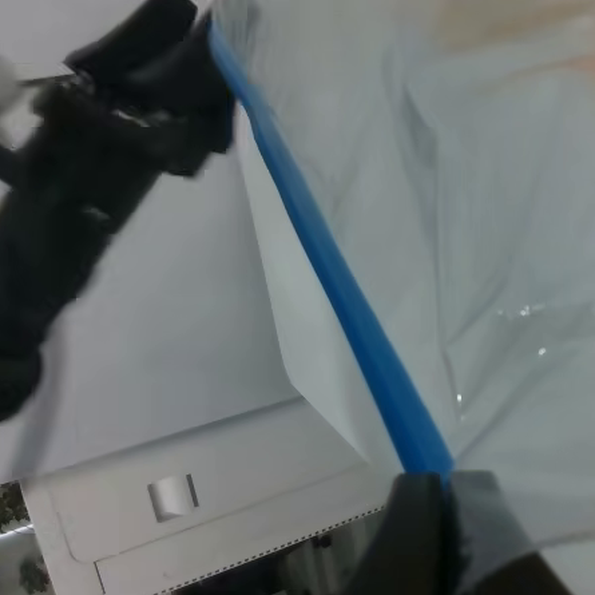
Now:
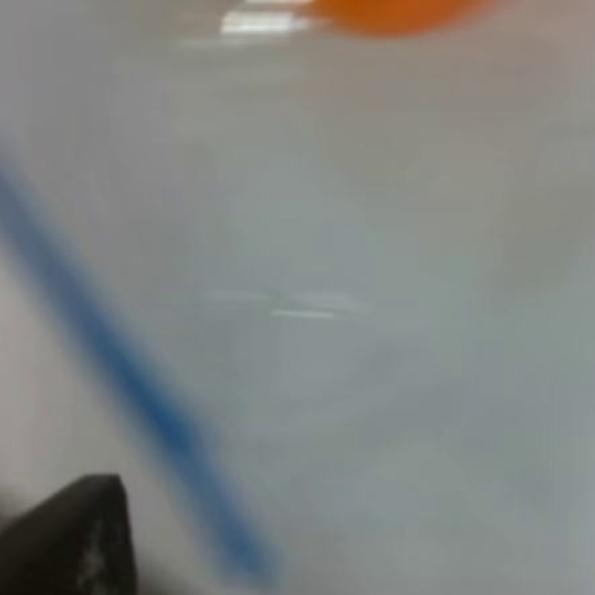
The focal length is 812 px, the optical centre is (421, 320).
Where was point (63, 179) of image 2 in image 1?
[399, 230]
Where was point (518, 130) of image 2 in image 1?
out of view
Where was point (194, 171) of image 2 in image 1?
[515, 221]
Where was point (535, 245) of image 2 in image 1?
out of view
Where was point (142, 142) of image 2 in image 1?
[467, 193]
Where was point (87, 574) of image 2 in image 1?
on the gripper
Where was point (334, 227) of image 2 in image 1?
out of view
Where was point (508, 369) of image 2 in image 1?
out of view
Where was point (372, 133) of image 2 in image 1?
out of view
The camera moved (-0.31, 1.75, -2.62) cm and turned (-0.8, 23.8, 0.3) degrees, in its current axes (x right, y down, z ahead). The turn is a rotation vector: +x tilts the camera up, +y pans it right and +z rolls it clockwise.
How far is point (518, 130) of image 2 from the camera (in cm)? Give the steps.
In image 1: out of view, so can't triangulate
Depth ≈ 24.3 cm
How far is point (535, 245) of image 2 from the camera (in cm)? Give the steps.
In image 1: out of view, so can't triangulate
Depth ≈ 25.1 cm
